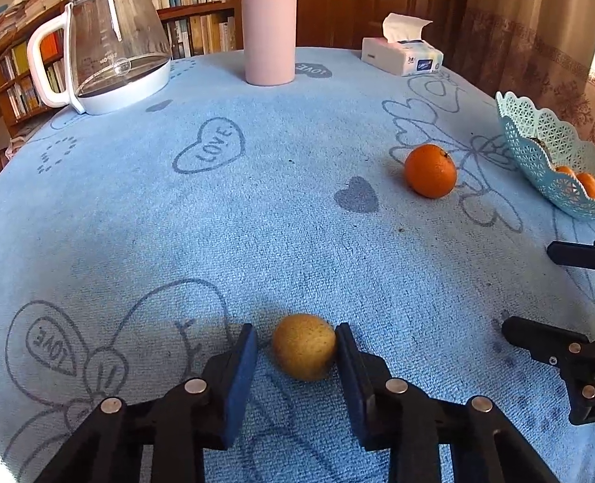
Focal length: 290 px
| lens-to-surface at (x=204, y=288) distance | 14 cm |
| camera range gap the surface at (x=268, y=349) over the surface at (x=235, y=387) | 4 cm |
| viewer distance to the surface at (x=286, y=436) | 9 cm |
| larger camera distance the surface at (x=451, y=179) or the surface at (x=404, y=319) | the surface at (x=451, y=179) |
| the surface at (x=235, y=387) → the surface at (x=404, y=319) length | 9 cm |
| the surface at (x=150, y=383) depth from viewpoint | 10 cm |
